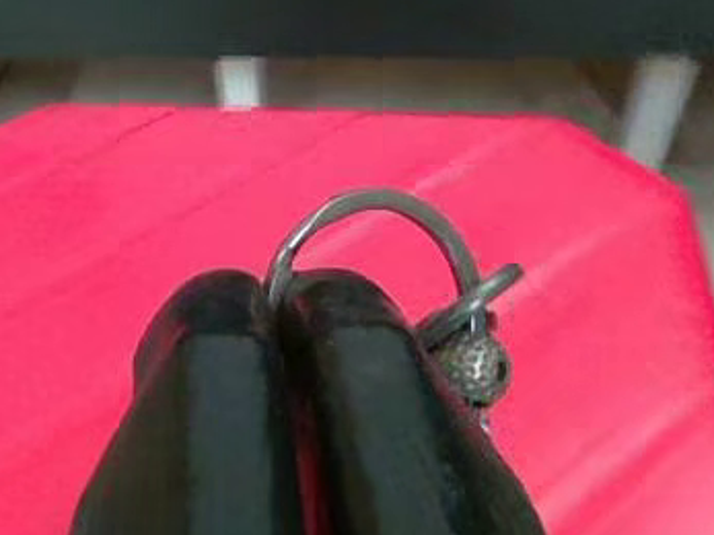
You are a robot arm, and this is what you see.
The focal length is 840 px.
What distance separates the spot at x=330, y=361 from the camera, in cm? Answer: It's about 7.1 centimeters away.
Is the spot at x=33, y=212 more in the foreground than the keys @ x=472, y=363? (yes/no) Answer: No
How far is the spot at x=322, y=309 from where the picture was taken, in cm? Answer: 8.0 centimeters from the camera.
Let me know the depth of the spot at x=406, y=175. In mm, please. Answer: The spot at x=406, y=175 sits about 266 millimeters away.
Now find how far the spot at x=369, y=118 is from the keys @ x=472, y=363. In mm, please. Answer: Approximately 197 millimeters.
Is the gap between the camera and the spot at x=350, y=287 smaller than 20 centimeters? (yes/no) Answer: Yes
